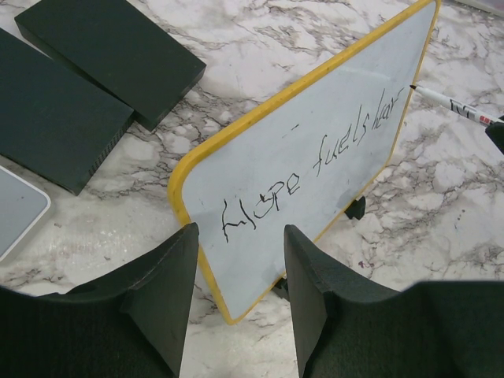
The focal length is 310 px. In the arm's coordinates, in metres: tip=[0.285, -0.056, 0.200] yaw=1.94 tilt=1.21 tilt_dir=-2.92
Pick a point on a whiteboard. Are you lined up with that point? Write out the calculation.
Whiteboard: at (291, 164)
Spot straight below the gripper: (215, 245)
Error right in the picture: about 0.051 m
Error up in the picture: about 0.057 m
Picture right, in the arm's axes = (cos(yaw), sin(yaw)) = (cos(1.94), sin(1.94)) = (-0.361, 0.933)
Picture up, in the arm's axes = (-sin(yaw), cos(yaw)) = (-0.933, -0.361)
Move = error right * picture right + error up * picture up = 0.051 * (-0.361, 0.933) + 0.057 * (-0.933, -0.361) = (-0.072, 0.027) m
New position = tip + move = (0.285, -0.056) + (-0.072, 0.027) = (0.213, -0.029) m
Distance to move = sqrt((-0.072)^2 + 0.027^2) = 0.077 m
Lined up (within 0.02 m)? 0.077 >= 0.02, so no
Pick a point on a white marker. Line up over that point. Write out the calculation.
White marker: at (465, 110)
Spot straight below the gripper: (215, 245)
Error right in the picture: about 0.218 m
Error up in the picture: about 0.126 m
Picture right, in the arm's axes = (cos(yaw), sin(yaw)) = (cos(1.94), sin(1.94)) = (-0.361, 0.933)
Picture up, in the arm's axes = (-sin(yaw), cos(yaw)) = (-0.933, -0.361)
Move = error right * picture right + error up * picture up = 0.218 * (-0.361, 0.933) + 0.126 * (-0.933, -0.361) = (-0.196, 0.158) m
New position = tip + move = (0.285, -0.056) + (-0.196, 0.158) = (0.089, 0.102) m
Distance to move = sqrt((-0.196)^2 + 0.158^2) = 0.252 m
Lined up already (within 0.02 m)? 0.252 >= 0.02, so no
